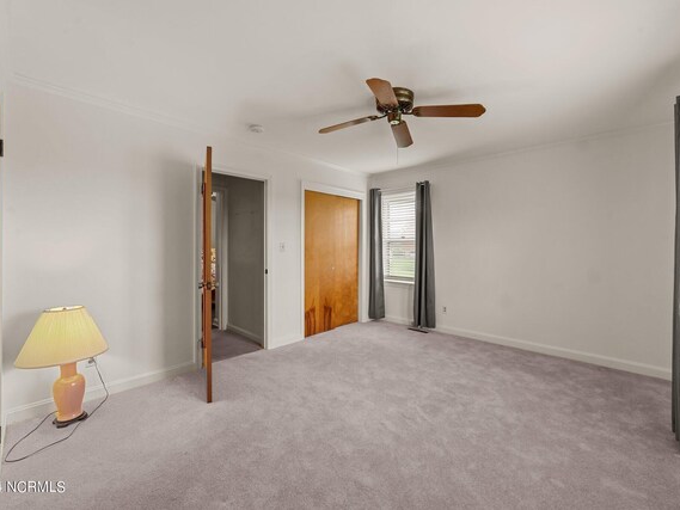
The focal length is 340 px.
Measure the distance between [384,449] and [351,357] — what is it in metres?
1.67

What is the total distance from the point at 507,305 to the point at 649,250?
1.45 m

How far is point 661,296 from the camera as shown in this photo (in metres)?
3.19

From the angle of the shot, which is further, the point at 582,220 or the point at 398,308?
the point at 398,308

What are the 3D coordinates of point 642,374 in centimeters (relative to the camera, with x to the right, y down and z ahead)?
(287, 114, 325)

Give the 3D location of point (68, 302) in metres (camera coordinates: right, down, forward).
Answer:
(-2.03, 0.36, 2.57)

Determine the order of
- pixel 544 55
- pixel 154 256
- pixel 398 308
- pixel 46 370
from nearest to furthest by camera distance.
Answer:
pixel 544 55
pixel 46 370
pixel 154 256
pixel 398 308

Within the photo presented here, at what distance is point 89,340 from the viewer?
7.58 ft

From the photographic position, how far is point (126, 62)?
86.6 inches

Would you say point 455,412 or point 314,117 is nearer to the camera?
point 455,412

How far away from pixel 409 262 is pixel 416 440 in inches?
130

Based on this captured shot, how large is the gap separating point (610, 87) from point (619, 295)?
2036 millimetres

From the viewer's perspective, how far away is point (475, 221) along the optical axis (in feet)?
14.6

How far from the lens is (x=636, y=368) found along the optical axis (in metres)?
3.30

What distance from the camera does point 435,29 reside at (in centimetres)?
183

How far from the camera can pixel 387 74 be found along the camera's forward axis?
2289mm

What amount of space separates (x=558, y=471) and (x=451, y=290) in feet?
9.66

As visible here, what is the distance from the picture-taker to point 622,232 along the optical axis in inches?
133

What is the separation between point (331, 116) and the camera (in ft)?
9.93

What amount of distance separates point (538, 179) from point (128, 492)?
4.46 metres

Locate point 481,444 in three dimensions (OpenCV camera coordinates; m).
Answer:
(0.86, 1.16, 2.08)

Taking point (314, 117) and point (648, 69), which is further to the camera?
point (314, 117)

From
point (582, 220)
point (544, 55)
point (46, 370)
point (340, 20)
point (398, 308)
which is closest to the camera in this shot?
point (340, 20)
